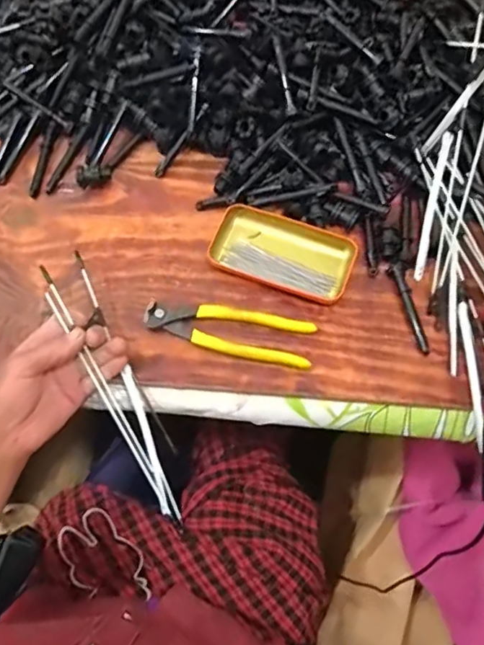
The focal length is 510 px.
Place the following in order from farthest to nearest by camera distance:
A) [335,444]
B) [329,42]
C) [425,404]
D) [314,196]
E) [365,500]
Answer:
[335,444]
[365,500]
[329,42]
[314,196]
[425,404]

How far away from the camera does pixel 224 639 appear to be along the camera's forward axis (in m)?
0.500

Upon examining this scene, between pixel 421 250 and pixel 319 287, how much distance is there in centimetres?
10.9

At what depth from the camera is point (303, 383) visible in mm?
494

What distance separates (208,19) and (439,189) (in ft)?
1.271

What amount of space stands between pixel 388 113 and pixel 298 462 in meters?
0.723

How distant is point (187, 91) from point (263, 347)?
11.72 inches

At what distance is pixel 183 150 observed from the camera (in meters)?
0.605

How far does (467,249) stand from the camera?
547mm

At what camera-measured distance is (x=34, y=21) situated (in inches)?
24.82

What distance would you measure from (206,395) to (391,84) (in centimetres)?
40.4

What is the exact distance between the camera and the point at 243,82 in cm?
59.1

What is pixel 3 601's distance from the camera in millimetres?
435

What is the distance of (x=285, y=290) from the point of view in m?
0.536

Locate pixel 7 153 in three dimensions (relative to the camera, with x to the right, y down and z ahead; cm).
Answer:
(-27.4, -19.8, 60.1)

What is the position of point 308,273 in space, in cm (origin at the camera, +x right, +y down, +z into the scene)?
(7.0, -5.2, 54.7)

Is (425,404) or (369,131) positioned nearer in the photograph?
(425,404)

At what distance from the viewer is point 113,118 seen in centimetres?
60.5

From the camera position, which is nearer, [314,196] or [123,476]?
[314,196]

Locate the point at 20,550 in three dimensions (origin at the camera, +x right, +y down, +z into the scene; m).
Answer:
(-0.192, 0.198, 0.440)

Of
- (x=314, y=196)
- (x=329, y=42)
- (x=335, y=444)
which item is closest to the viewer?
(x=314, y=196)

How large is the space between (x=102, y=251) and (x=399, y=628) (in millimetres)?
682
